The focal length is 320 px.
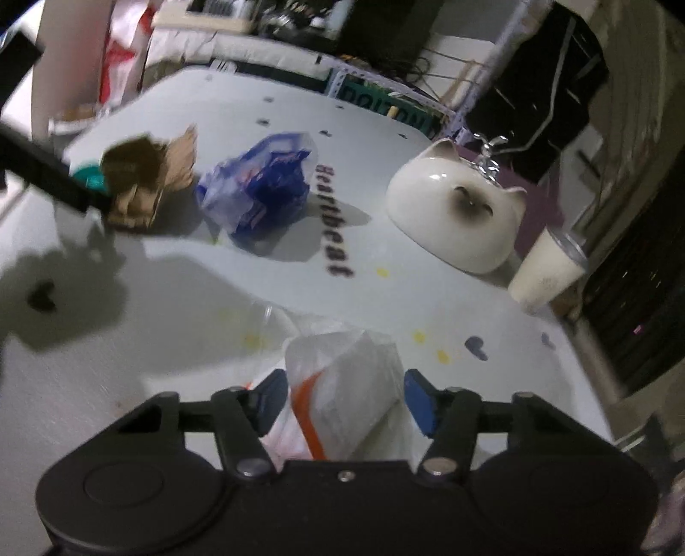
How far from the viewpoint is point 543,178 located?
3.418 feet

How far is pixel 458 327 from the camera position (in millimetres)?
294

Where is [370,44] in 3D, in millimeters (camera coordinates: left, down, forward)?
(-86, -1025, 993)

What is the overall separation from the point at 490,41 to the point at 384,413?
110.4 centimetres

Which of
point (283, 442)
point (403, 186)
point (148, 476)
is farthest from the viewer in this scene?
point (403, 186)

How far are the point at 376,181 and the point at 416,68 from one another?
1.009 m

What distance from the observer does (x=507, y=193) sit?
32.4 centimetres

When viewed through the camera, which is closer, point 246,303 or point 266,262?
point 246,303

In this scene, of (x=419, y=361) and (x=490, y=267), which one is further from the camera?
(x=490, y=267)

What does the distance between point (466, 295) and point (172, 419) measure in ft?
1.052

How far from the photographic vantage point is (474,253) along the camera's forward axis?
0.346 meters

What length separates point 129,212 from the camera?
0.207 meters

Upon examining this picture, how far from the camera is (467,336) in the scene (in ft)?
0.955

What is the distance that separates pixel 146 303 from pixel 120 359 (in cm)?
4.5

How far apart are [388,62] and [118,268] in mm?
1265

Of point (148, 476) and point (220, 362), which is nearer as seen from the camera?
point (148, 476)

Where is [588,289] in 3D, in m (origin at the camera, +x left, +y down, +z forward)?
(-1.904, -0.057, 2.023)

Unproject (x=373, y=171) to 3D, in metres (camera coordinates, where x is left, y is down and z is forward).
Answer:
(-0.037, -0.197, 0.473)

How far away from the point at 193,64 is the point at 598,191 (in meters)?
1.792

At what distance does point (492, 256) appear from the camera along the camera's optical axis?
0.348 metres

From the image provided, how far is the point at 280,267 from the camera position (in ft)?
0.832

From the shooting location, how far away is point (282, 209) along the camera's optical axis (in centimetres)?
28.2

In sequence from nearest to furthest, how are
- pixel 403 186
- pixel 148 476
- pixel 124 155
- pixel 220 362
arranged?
pixel 148 476, pixel 220 362, pixel 124 155, pixel 403 186
